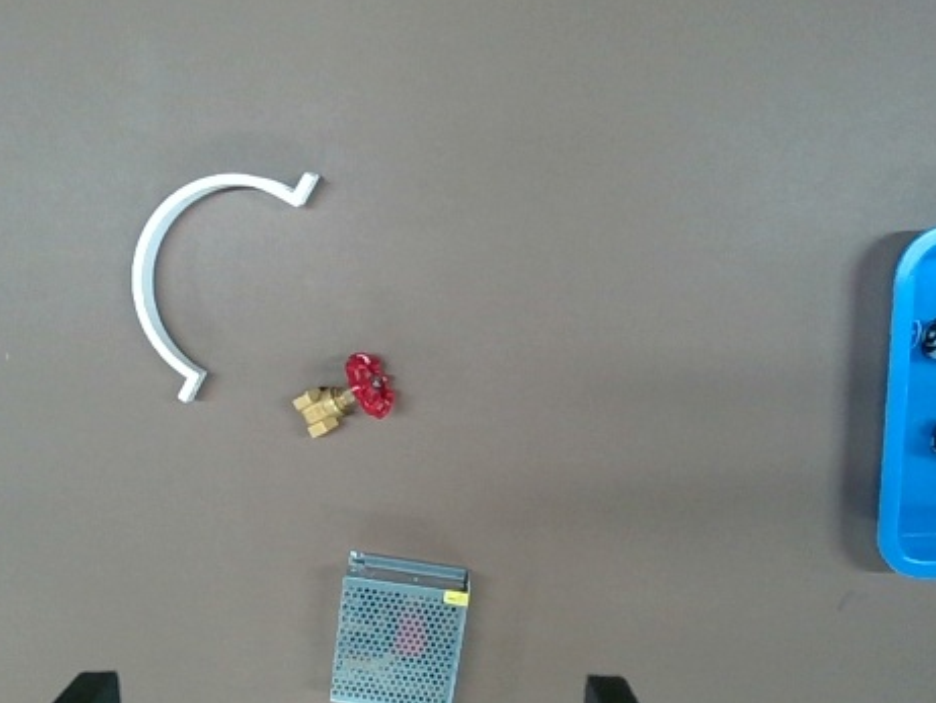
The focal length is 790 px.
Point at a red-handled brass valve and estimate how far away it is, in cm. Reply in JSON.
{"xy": [325, 404], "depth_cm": 60.2}
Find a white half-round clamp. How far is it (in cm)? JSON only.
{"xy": [225, 181], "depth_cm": 57.6}
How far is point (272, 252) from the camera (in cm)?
60.5
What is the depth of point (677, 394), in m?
0.608
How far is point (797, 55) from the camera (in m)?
0.558
